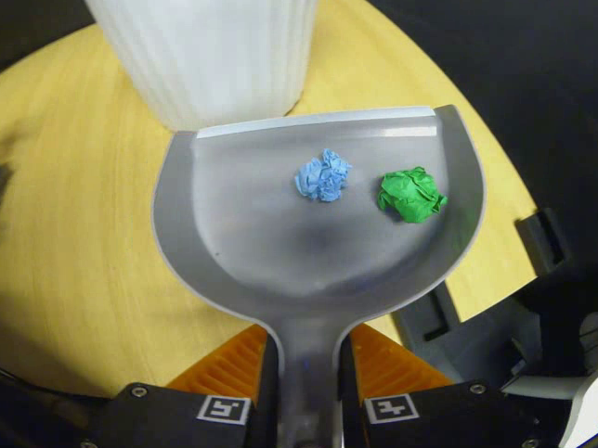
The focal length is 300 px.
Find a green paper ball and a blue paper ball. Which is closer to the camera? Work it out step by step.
Green paper ball: at (410, 195), depth ~ 15.4 cm
Blue paper ball: at (322, 175), depth ~ 17.6 cm
Depths: 15.4 < 17.6
Closer to the camera: green paper ball
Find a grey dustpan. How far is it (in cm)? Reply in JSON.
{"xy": [260, 242], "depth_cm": 17.3}
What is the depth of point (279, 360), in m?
0.100
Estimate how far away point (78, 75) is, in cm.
32.5
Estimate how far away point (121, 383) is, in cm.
16.4
